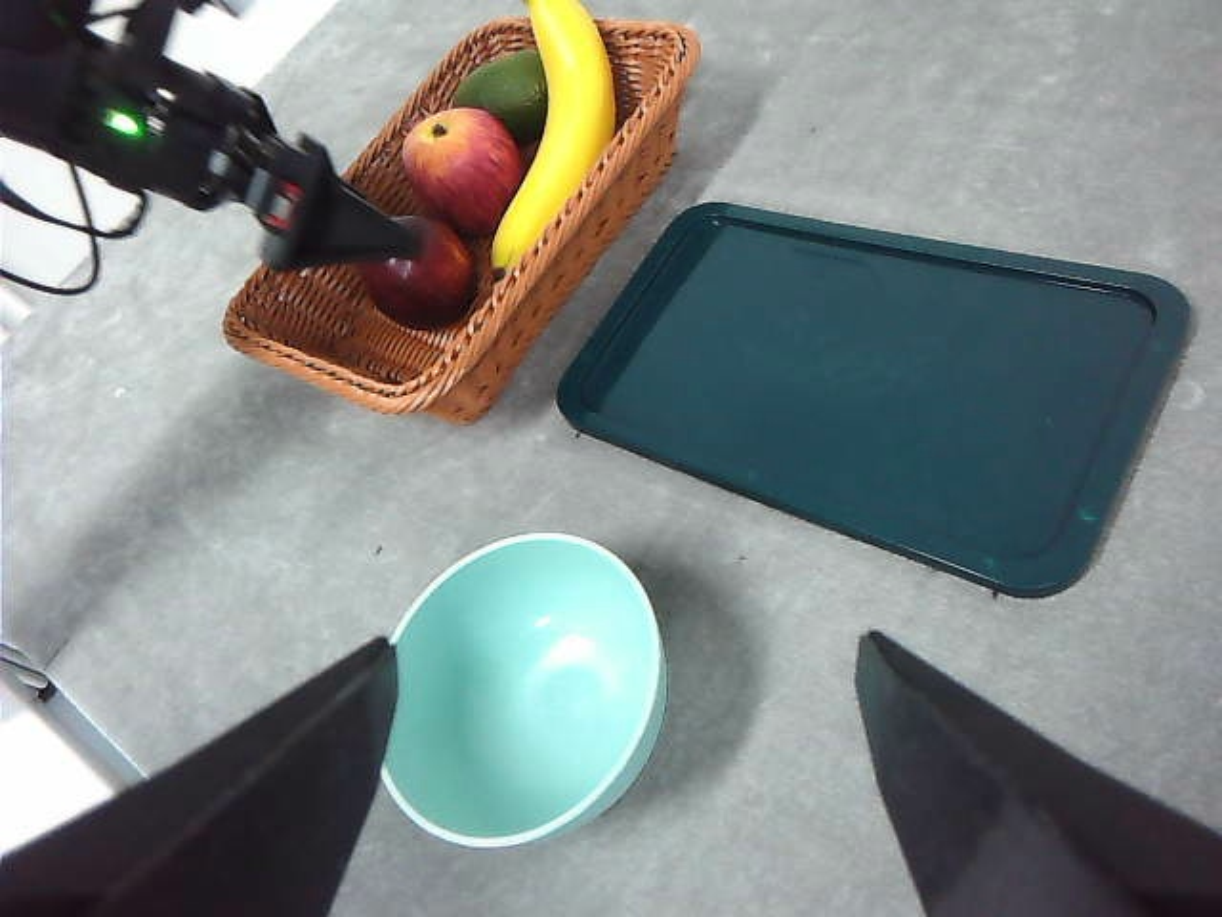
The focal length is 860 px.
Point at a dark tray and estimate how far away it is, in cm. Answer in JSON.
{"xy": [944, 402], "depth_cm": 38.6}
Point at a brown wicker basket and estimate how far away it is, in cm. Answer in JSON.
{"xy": [312, 323], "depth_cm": 55.0}
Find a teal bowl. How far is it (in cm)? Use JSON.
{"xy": [531, 663], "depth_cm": 38.3}
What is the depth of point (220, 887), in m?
0.079
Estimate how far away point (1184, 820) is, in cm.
7.5
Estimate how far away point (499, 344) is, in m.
0.463
